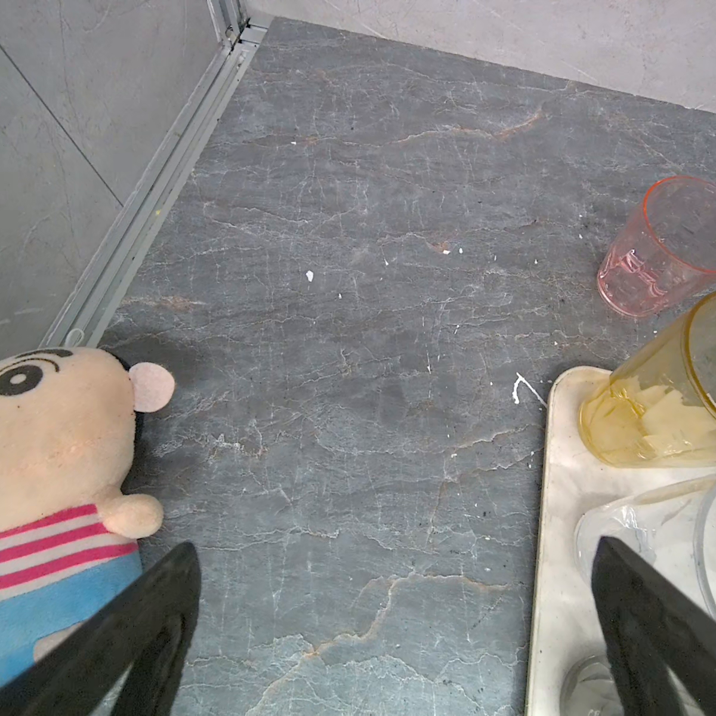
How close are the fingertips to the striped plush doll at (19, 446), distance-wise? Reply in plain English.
The distance separating the striped plush doll at (19, 446) from the fingertips is 9.2 inches.
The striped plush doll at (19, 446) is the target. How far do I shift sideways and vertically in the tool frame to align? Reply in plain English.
To line the gripper up with the striped plush doll at (19, 446) in its own frame, it should move 8.0 inches to the left and 2.2 inches down.
